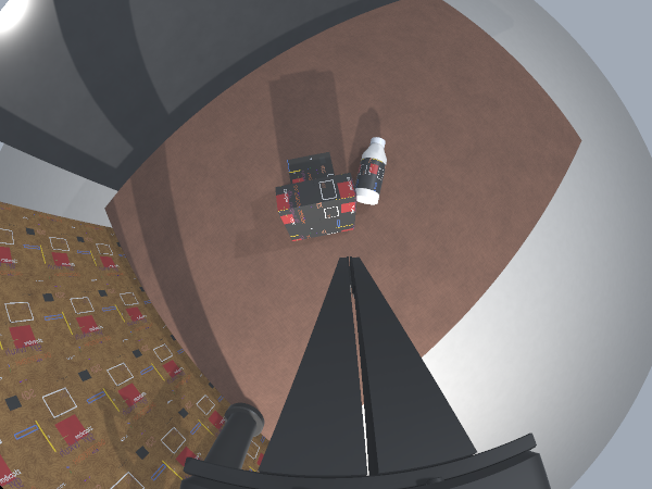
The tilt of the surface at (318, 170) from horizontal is 0°.
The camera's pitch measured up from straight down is 4°.
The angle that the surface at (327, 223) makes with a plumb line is 17°.
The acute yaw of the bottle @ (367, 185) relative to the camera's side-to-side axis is 76°.
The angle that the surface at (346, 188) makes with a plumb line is 73°.
